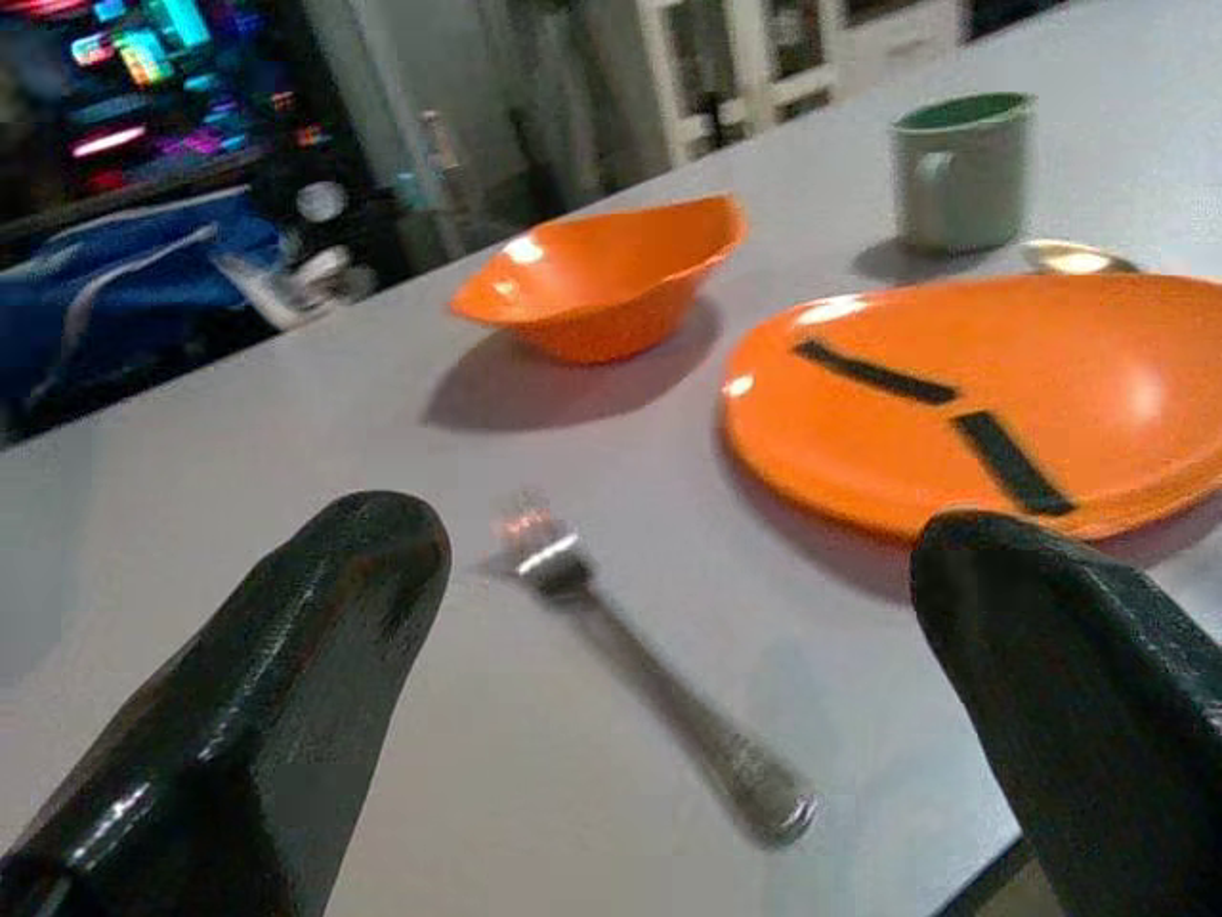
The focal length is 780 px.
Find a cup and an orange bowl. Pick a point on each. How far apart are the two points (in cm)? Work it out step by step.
Cup: at (961, 148), depth ≈ 45.3 cm
Orange bowl: at (592, 287), depth ≈ 55.6 cm
Gap in the image plane ≈ 22.8 cm
Depth gap = 55.6 - 45.3 = 10.3 cm
Total distance = √(gap in the image plane² + depth gap²) = √(22.8² + 10.3²) = 25.0 cm
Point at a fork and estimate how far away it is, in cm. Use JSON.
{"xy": [770, 797], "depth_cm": 21.6}
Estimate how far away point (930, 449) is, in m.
0.32
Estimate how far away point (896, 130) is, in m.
0.48
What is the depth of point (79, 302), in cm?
69.2
